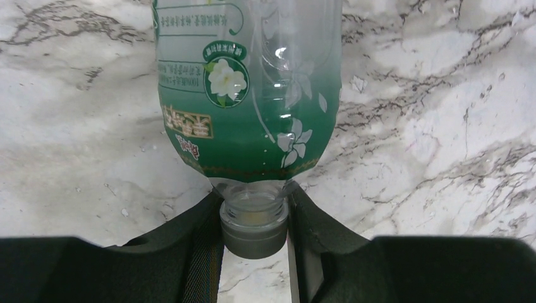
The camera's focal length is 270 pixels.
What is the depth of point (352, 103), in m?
0.159
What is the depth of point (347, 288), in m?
0.053
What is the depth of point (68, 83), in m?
0.110
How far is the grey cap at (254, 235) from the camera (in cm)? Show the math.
Actual span ≈ 2.7 cm
Edges: (225, 244), (287, 226)
Span in the image = √((287 - 225)² + (244 - 226)²) = 65 px
Depth = focal length × actual span / span in the image = 270 × 2.7 / 65 = 11.2 cm
